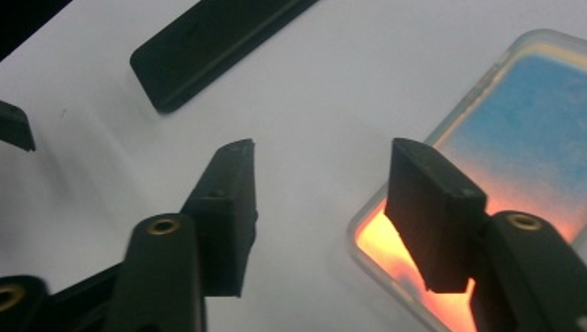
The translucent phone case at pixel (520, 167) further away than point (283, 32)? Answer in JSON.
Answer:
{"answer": false}
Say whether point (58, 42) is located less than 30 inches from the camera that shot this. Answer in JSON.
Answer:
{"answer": true}
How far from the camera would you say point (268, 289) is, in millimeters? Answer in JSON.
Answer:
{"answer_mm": 168}
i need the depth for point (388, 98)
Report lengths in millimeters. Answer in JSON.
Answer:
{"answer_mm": 196}
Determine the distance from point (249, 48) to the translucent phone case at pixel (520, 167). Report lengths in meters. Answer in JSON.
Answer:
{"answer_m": 0.183}
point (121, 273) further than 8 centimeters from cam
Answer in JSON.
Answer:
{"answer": false}
